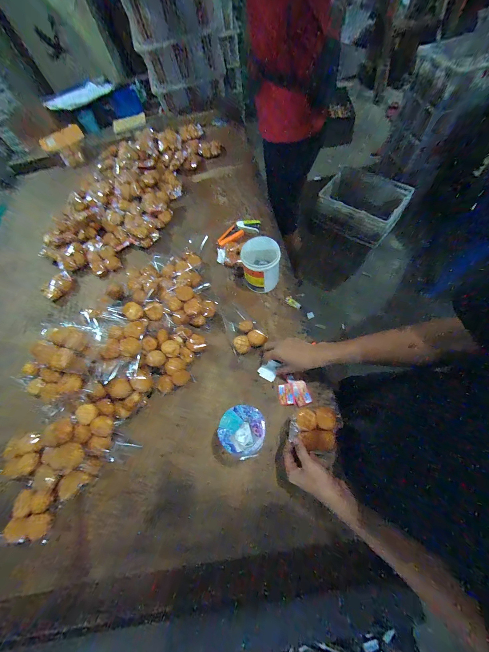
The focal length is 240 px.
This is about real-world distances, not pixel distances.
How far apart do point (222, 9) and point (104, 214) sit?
85.7 cm

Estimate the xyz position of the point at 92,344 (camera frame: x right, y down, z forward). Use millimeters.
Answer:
(-367, 44, 580)

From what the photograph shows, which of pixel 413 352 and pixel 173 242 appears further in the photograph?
pixel 173 242

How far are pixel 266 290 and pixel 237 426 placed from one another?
0.43m

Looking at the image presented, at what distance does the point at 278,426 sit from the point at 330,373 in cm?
18.8

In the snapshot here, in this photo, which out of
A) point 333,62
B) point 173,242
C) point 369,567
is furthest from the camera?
point 173,242

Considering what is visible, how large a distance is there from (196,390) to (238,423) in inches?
8.27

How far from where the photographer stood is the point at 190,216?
0.96 metres

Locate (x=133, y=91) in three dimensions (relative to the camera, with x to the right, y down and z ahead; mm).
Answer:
(-581, -1226, 1284)

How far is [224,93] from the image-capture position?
1150 millimetres

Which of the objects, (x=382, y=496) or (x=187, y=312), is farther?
(x=187, y=312)

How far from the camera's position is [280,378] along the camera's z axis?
633 mm

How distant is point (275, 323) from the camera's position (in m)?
0.72

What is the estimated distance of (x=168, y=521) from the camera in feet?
1.73

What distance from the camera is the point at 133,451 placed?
573mm

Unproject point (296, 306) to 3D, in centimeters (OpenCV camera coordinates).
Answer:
(15.6, -6.0, 73.7)

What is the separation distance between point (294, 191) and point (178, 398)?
2.376 ft

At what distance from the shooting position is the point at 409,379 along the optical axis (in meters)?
0.44

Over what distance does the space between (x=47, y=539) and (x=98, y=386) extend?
346 mm

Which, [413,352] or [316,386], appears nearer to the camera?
[413,352]

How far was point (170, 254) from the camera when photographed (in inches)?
32.28

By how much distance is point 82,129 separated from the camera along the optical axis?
4.262 ft

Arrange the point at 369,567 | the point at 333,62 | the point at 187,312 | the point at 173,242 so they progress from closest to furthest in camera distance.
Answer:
the point at 333,62
the point at 369,567
the point at 187,312
the point at 173,242
